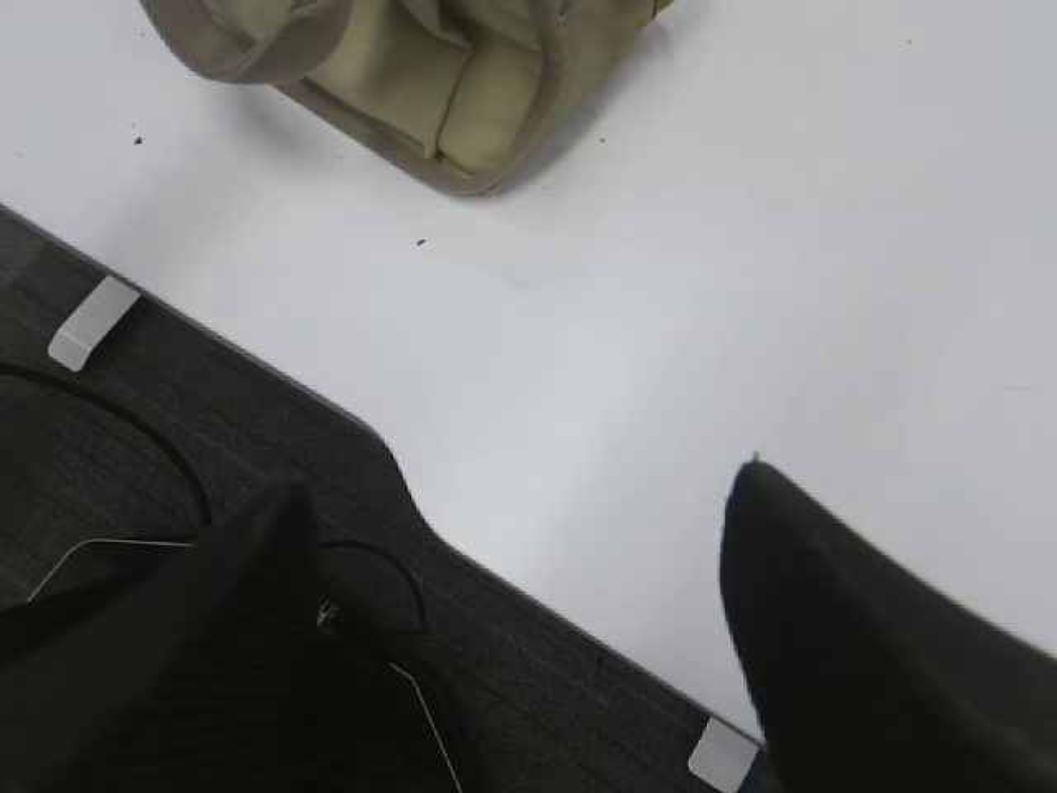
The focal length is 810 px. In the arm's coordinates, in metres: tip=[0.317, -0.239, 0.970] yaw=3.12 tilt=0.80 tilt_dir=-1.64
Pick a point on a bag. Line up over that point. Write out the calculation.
Bag: pixel (450, 86)
Where the gripper would land: (474, 669)
Gap right in the picture ~ -0.019 m
Gap up in the picture ~ 0.214 m
Picture right, in the arm's axes = (cos(yaw), sin(yaw)) = (cos(3.12), sin(3.12)) = (-1.000, 0.022)
Picture up, in the arm's axes = (-sin(yaw), cos(yaw)) = (-0.022, -1.000)
Move = gap right * picture right + gap up * picture up = -0.019 * (-1.000, 0.022) + 0.214 * (-0.022, -1.000) = (0.014, -0.214) m
New position = tip + move = (0.317, -0.239) + (0.014, -0.214) = (0.331, -0.453) m
Distance to move = sqrt(0.014**2 + (-0.214)**2) = 0.214 m
Lined up already (within 0.02 m)? 0.214 >= 0.02, so no
